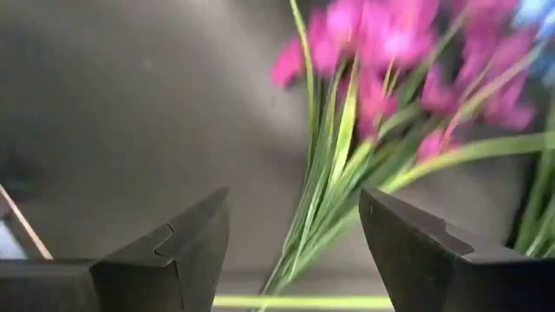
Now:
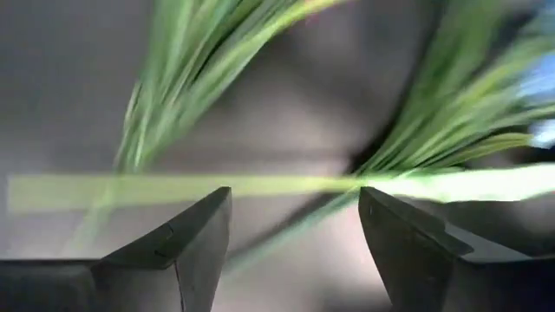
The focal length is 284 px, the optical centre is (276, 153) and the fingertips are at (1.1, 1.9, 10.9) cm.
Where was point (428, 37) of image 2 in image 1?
[527, 181]
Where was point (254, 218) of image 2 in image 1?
out of view
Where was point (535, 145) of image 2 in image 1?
out of view
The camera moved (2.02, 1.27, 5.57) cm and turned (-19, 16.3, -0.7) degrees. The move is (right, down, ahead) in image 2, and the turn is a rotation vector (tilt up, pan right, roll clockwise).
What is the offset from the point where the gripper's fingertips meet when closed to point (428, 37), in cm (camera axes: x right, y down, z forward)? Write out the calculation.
In image 1: (527, 181)
Lens distortion: small
Without the rotation = (527, 181) rotated by (19, -16.3, 0.7) degrees = (413, 91)
Shift in y = 91 − 37 = 54 px
Pixels from centre = 91 − 153 = -62 px
Depth = (focal length × move down − pixels from centre × move ahead) / shift = (284 × 1.27 − (-62) × 5.57) / 54 = (360.68 − (-345.34)) / 54 = 706.02 / 54 = 13.1 cm
Right of the camera = (x − centre x) × depth / focal length = (428 − 276) × 13.1 / 284 = 7.0 cm
Down from the camera = (y − centre y) × depth / focal length = (37 − 153) × 13.1 / 284 = -5.4 cm
From the fingertips = (right, down, depth) − fingertips = (7.0, -5.4, 13.1) − (1.1, 1.9, 10.9) = (5.9, -7.3, 2.2) cm
Between the fingers? no
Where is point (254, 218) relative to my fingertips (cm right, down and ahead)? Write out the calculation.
In image 1: out of view, so can't triangulate
Depth by eye ≈ 16.3 cm
Right of the camera = (x − centre x) × depth / focal length = (254 − 276) × 16.3 / 284 = -1.3 cm
Down from the camera = (y − centre y) × depth / focal length = (218 − 153) × 16.3 / 284 = 3.7 cm
From the fingertips = (right, down, depth) − fingertips = (-1.3, 3.7, 16.3) − (1.1, 1.9, 10.9) = (-2.4, 1.8, 5.4) cm
Between the fingers? no
